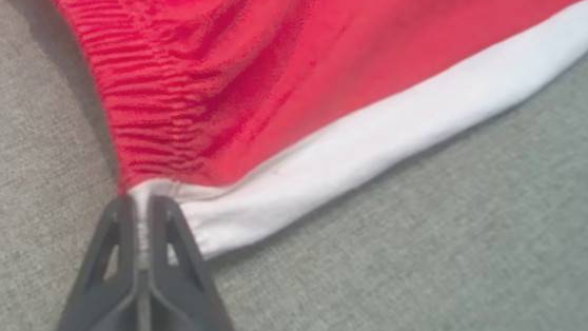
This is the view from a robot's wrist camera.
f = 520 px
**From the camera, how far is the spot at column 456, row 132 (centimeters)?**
I'd say 16.1 centimeters.

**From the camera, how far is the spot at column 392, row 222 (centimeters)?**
I'd say 14.4 centimeters.

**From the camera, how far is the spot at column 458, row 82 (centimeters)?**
I'd say 16.5 centimeters.

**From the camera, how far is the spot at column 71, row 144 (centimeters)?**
I'd say 12.7 centimeters.

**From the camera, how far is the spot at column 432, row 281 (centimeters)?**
I'd say 14.0 centimeters.

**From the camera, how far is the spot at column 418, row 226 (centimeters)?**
I'd say 14.6 centimeters.

